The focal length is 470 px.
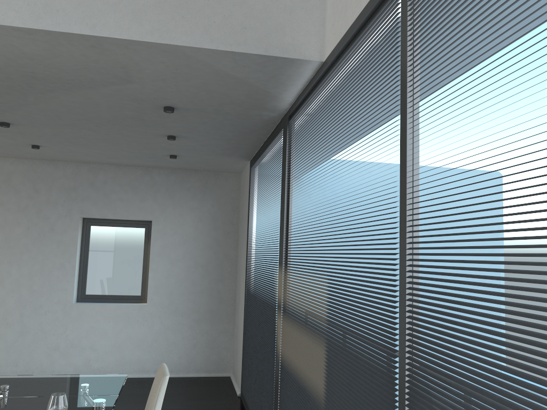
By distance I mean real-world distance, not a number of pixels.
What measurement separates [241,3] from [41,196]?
4.46 meters

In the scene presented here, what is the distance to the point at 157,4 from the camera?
2.55 meters

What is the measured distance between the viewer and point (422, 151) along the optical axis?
1516 millimetres

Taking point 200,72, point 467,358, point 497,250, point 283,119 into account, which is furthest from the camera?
point 283,119

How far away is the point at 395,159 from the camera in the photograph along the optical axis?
5.80ft

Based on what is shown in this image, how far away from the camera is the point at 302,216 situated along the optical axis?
10.2ft

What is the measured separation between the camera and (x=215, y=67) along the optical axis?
284cm

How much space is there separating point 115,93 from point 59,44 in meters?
0.79

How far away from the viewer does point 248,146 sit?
15.9 feet

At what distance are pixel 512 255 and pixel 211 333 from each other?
5.56m

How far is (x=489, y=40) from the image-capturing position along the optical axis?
3.96 feet

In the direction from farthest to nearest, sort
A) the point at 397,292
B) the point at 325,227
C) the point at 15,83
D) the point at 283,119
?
1. the point at 283,119
2. the point at 15,83
3. the point at 325,227
4. the point at 397,292

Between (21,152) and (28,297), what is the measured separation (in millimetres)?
1780

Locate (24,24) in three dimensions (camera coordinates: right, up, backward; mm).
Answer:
(-1266, 918, -2412)

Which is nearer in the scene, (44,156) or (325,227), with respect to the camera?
(325,227)

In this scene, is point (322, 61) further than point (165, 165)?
No

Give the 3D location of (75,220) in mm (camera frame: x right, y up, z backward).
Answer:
(-2527, -201, -6049)

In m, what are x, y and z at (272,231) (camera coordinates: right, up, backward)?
(-0.01, -0.22, -3.96)

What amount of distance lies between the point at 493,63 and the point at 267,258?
3.21m

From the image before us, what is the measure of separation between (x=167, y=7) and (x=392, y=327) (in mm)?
2008

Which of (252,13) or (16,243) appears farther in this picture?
(16,243)

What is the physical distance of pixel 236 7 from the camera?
8.65 ft

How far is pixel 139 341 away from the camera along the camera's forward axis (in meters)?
6.05
